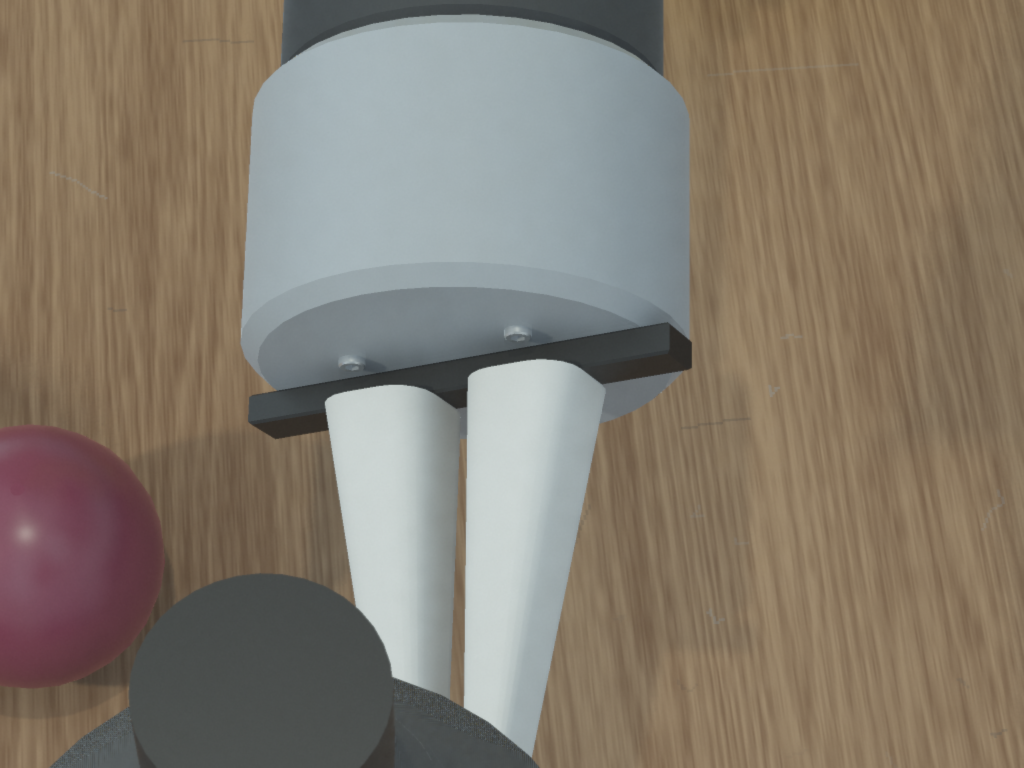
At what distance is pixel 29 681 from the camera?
0.687 meters

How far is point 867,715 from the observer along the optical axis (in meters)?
0.714

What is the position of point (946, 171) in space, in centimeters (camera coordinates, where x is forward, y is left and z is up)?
(79.4, -10.6, 5.2)

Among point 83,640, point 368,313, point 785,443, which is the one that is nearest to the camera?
point 368,313

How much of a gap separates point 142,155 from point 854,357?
18.0 cm

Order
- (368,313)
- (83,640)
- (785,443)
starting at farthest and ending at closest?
(785,443)
(83,640)
(368,313)

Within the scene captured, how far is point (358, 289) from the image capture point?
56.3 cm

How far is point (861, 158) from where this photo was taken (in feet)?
2.610

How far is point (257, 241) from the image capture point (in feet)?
1.922

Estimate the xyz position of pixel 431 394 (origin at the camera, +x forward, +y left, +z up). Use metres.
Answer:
(0.590, 0.015, -0.002)

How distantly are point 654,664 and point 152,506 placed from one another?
0.117 metres

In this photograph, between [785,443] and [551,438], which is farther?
[785,443]

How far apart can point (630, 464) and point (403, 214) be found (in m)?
0.197

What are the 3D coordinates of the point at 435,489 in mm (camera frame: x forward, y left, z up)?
(586, 14, -19)

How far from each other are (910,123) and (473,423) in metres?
0.257

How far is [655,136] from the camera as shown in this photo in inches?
23.07

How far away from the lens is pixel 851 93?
31.74 inches

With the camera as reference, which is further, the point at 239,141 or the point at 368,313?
the point at 239,141

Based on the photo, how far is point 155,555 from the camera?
0.692 metres

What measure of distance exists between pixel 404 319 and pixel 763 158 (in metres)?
0.239

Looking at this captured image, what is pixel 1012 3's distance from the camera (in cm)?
82.2

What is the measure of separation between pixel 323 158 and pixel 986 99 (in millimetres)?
278

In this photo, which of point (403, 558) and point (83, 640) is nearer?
point (403, 558)
